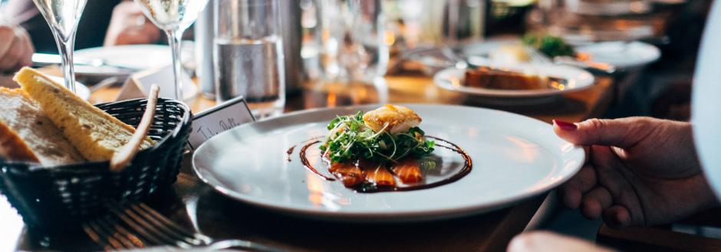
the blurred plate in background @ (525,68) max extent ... 0.24m
